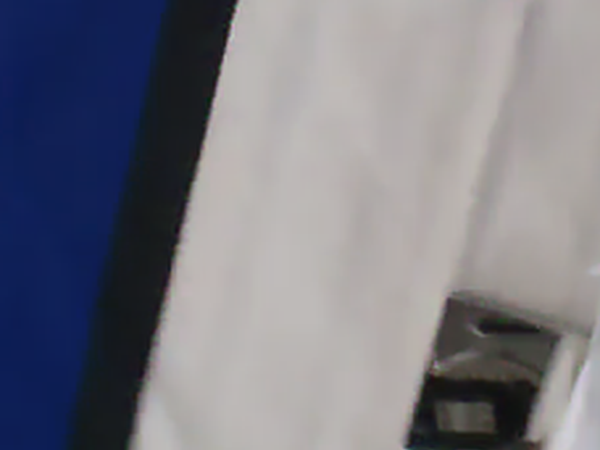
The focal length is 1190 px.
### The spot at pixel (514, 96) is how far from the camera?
Close to 16 inches.

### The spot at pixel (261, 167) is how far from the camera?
Close to 17 inches.

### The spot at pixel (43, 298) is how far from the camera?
Close to 18 inches.

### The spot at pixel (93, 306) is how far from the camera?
Close to 17 inches.

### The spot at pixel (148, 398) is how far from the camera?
Close to 17 inches.

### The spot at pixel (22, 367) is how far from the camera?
Close to 18 inches.

